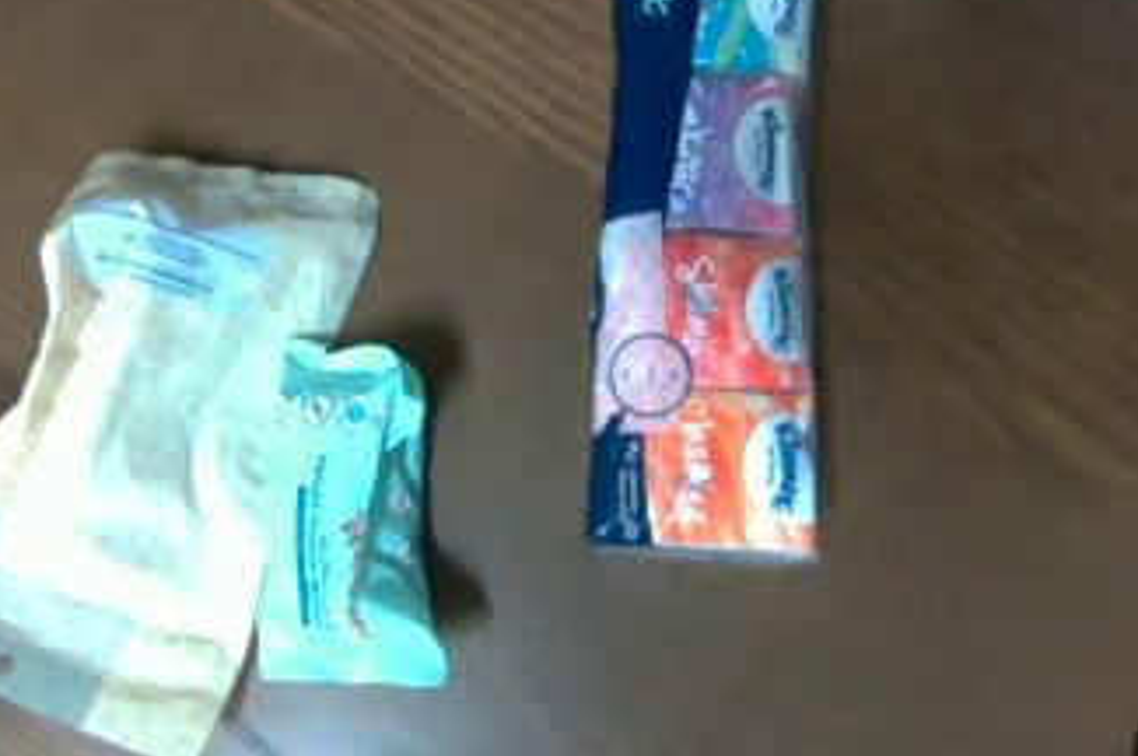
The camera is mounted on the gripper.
To carry the beige pouch seen at 47,551 over to the green pouch seen at 344,624, should the arm head toward the left side of the frame?
Options: no | yes
no

If tape were laid horizontally from the left edge of the picture, which would it reach only using more tape, the green pouch seen at 344,624 or the beige pouch seen at 47,551?
Options: the beige pouch | the green pouch
the green pouch

